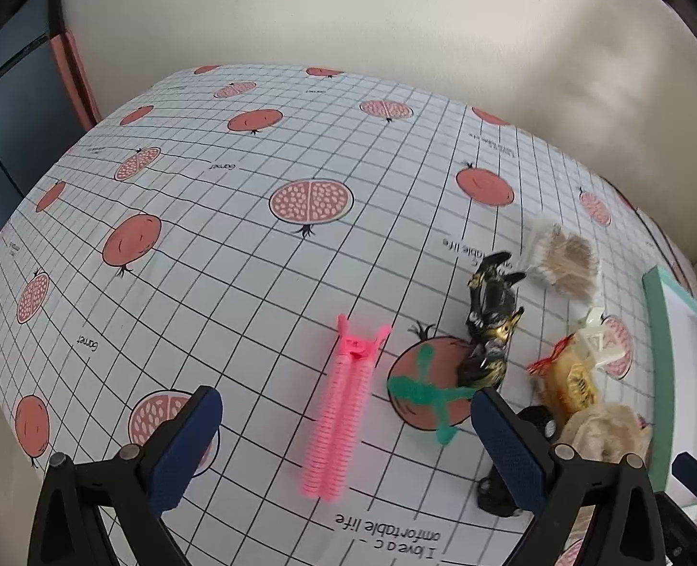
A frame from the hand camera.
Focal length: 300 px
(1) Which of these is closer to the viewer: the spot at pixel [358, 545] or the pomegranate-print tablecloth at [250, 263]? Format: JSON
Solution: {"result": "spot at pixel [358, 545]"}
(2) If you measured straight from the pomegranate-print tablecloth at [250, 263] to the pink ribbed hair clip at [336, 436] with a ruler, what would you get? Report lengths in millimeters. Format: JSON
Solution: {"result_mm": 131}
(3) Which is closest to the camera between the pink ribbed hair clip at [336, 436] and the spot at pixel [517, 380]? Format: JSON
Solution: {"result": "pink ribbed hair clip at [336, 436]"}
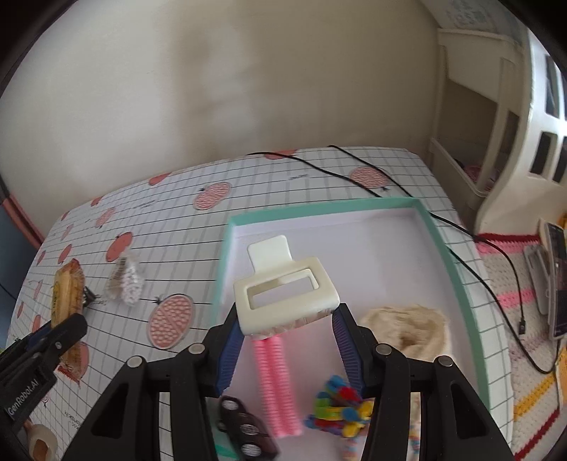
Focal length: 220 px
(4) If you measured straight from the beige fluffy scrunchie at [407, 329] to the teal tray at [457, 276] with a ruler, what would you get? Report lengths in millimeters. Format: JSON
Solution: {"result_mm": 73}
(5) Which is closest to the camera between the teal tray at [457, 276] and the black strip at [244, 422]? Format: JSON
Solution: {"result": "black strip"}
